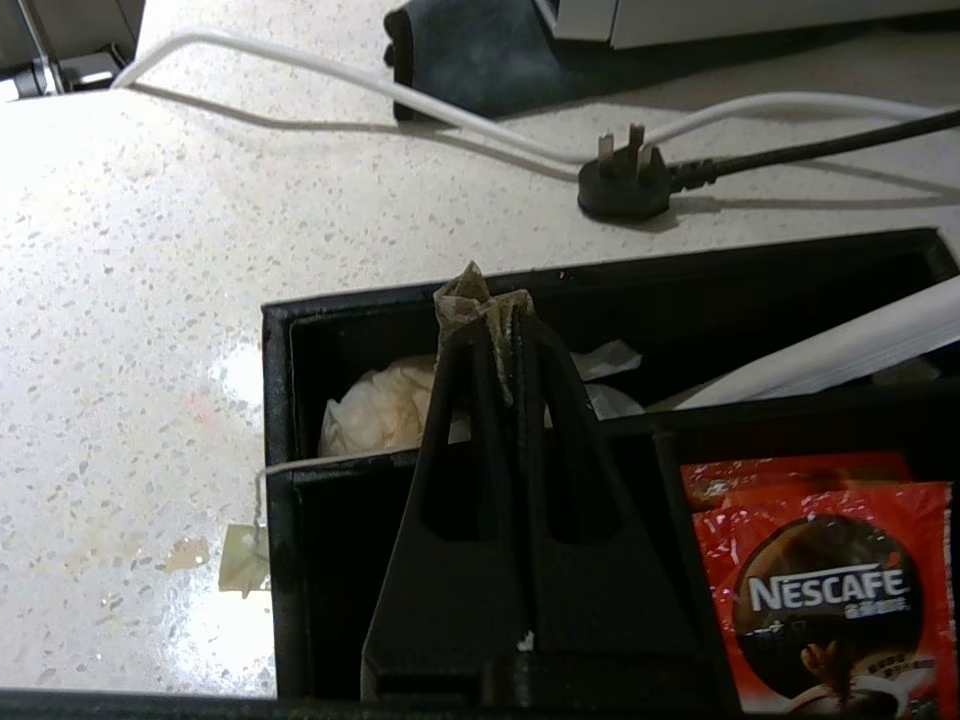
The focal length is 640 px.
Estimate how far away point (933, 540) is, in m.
0.147
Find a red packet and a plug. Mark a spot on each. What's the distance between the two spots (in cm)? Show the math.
Red packet: pixel (828, 563), depth ≈ 14.7 cm
Plug: pixel (623, 181), depth ≈ 26.8 cm
Gap in the image plane ≈ 12.4 cm
Depth gap = 26.8 - 14.7 = 12.1 cm
Distance = √(gap in the image plane² + depth gap²) = √(12.4² + 12.1²) = 17.3 cm
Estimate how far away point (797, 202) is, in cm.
28.9
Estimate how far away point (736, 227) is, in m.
0.281
